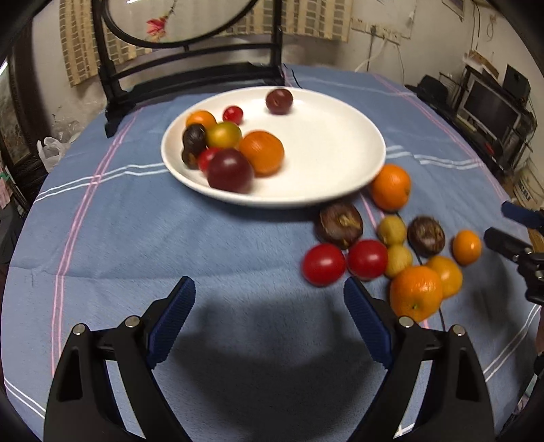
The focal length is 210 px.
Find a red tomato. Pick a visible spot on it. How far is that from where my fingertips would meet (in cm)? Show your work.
Where the fingertips would meet: pixel (268, 278), depth ≈ 13.1 cm
Red tomato: pixel (323, 263), depth ≈ 13.0 cm
Forward = object depth - fingertip depth = 13.0 - 13.1 = -0.1 cm
Right of the fingertips ≈ 3.6 cm
Down from the fingertips ≈ -0.9 cm
Straight-line distance = √(forward² + right² + down²) = √((-0.1)² + 3.6² + (-0.9)²) = 3.7 cm
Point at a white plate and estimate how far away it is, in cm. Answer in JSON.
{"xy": [335, 149], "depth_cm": 23.2}
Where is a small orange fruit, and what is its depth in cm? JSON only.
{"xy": [391, 186], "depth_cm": 16.2}
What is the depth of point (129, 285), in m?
0.135
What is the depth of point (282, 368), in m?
0.110
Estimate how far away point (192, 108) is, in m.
0.246
